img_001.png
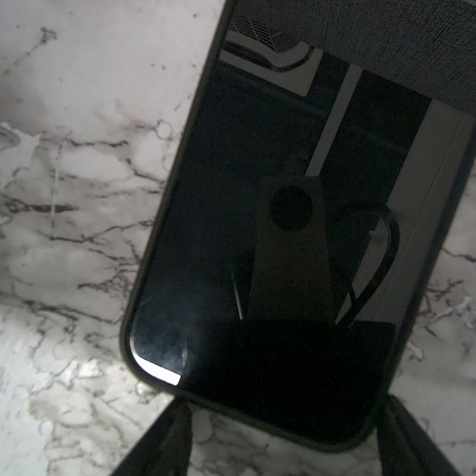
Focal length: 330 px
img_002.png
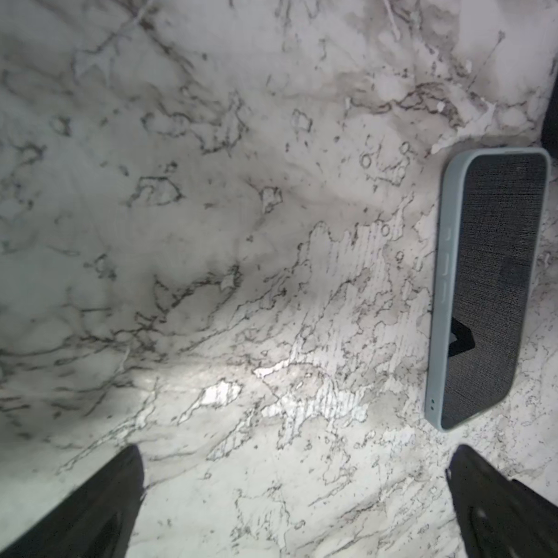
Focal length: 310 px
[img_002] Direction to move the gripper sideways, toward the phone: right.
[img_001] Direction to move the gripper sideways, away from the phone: left.
